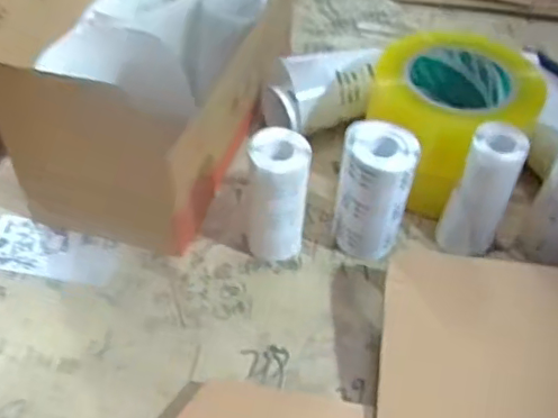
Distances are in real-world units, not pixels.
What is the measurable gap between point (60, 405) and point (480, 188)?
0.311 m

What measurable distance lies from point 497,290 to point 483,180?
7.4cm

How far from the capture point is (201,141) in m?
0.447

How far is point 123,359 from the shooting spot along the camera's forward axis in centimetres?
41.5

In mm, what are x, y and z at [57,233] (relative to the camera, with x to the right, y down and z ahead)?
(-173, 19, 487)

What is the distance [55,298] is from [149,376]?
0.096 m

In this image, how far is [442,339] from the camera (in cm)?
40.9

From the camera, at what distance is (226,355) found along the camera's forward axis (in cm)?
42.1

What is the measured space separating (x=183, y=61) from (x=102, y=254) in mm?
182

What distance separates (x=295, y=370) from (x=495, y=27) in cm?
48.6

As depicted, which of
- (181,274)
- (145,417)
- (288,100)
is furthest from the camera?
(288,100)

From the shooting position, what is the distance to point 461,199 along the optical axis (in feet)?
1.479

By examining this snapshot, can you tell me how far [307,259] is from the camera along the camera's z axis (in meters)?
0.478

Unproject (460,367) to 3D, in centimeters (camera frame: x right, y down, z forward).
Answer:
(11.4, 10.0, 40.3)

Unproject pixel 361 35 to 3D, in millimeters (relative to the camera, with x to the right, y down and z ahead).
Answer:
(90, -190, 697)

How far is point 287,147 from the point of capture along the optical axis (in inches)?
16.53

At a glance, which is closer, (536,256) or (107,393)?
(107,393)

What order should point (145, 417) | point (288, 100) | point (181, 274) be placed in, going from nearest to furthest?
point (145, 417) < point (181, 274) < point (288, 100)

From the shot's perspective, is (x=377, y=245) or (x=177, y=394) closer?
(x=177, y=394)

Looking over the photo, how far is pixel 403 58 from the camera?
0.501m

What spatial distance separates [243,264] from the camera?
18.48 inches

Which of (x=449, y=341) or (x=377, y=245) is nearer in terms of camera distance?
(x=449, y=341)

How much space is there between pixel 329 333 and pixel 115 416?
0.493 feet
